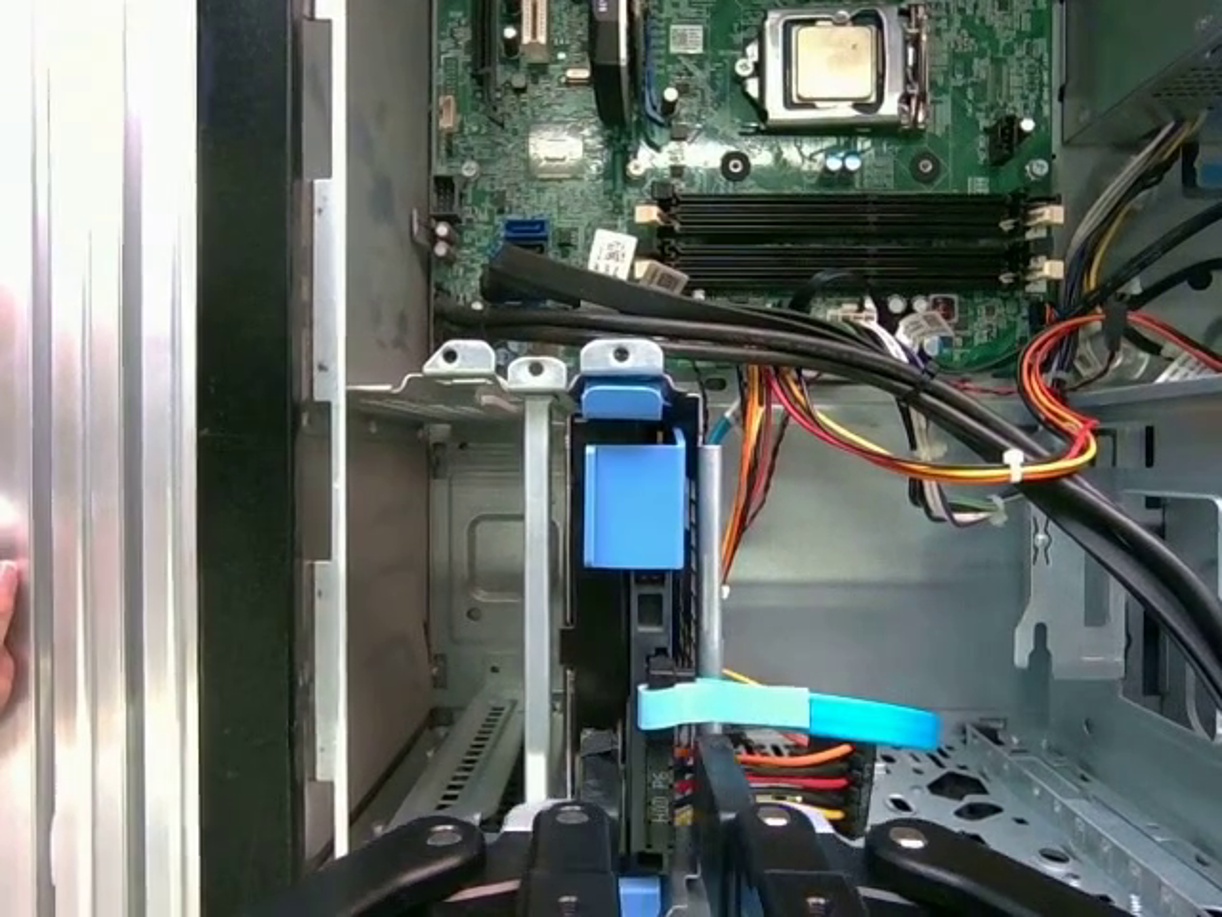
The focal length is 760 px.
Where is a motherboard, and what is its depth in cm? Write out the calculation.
Pixel: (739, 151)
Edges: (434, 184), (1051, 184)
Size in the image = 1051 - 434 = 617 px
Physical size ≈ 24.2 cm
Depth = focal length × physical size / size in the image = 760 × 24.2 / 617 = 29.8 cm
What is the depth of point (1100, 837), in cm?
21.3
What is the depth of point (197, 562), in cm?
14.4
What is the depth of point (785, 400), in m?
0.24
